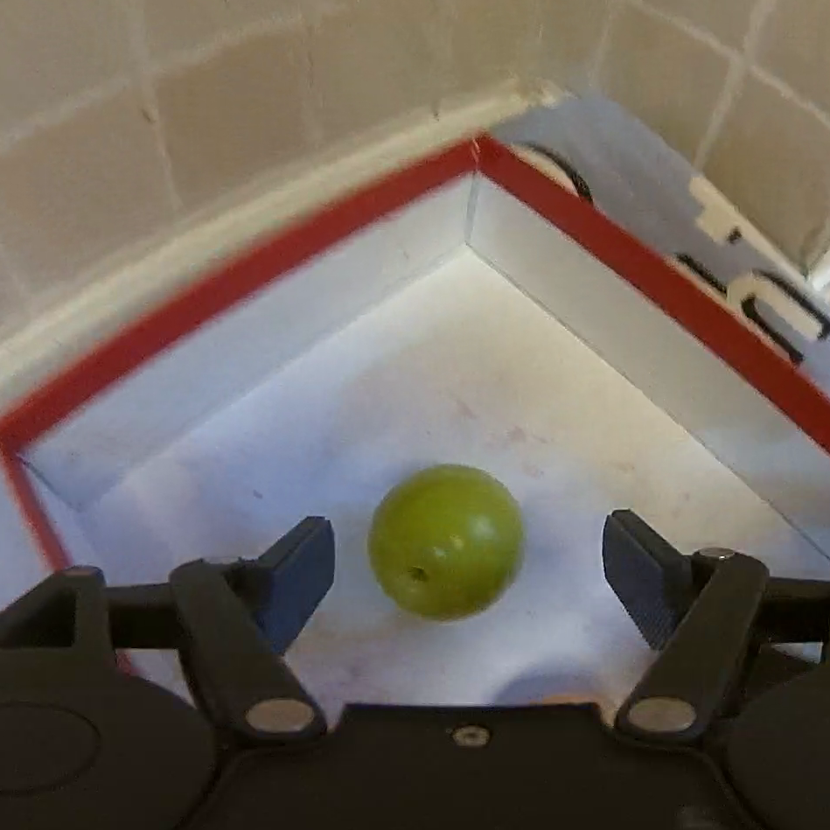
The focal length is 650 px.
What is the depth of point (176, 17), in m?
0.190
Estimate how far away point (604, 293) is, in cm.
26.5
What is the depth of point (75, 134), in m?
0.194
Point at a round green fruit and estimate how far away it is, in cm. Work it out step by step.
Position in the image: (445, 542)
Edges: (395, 486), (499, 597)
Size in pixels = √((499 − 395)² + (597 − 486)²) = 152 px
Real size ≈ 4.8 cm
Depth = focal length × real size ÷ size in pixels = 650 × 4.8 ÷ 152 = 20.5 cm
